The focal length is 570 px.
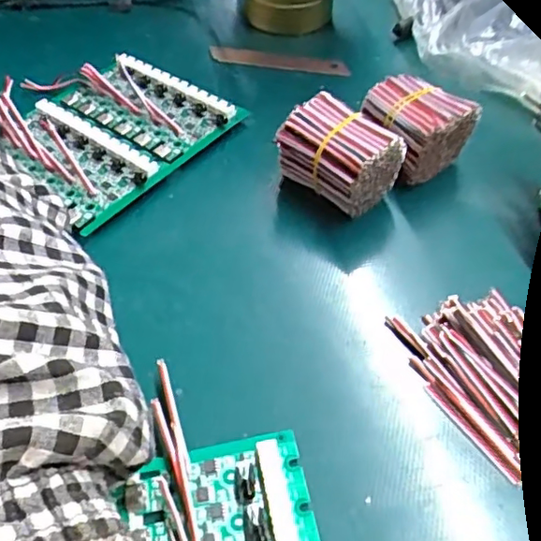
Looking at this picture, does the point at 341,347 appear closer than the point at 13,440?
No

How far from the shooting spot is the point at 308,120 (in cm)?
27.4

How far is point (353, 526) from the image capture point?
19.9cm

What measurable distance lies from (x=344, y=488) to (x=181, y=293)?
11.6cm

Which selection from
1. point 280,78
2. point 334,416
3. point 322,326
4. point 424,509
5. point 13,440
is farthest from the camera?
point 280,78

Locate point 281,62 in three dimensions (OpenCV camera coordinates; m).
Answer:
(0.007, -0.139, 0.384)

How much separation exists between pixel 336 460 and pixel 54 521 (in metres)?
0.106

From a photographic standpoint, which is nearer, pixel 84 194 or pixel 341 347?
pixel 341 347

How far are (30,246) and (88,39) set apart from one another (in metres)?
0.301

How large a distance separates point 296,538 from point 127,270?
0.148 metres

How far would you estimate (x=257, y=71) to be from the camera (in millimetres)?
381

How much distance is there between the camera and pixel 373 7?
16.97 inches

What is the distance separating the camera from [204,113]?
0.331 meters

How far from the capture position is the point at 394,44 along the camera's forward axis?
38.7 cm

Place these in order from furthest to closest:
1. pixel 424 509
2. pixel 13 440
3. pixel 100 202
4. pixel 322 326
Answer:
pixel 100 202 > pixel 322 326 > pixel 424 509 > pixel 13 440

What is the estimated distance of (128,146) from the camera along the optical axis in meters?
0.312

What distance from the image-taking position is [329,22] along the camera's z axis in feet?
1.347

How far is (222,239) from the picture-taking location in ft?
0.959

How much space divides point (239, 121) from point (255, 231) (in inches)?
3.15

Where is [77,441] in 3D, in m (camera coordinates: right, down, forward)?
(-0.051, 0.045, 0.152)

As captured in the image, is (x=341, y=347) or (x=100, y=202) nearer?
(x=341, y=347)

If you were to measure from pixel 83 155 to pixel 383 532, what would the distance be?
0.787ft

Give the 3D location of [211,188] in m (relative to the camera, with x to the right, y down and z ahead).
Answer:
(-0.032, -0.045, 0.312)
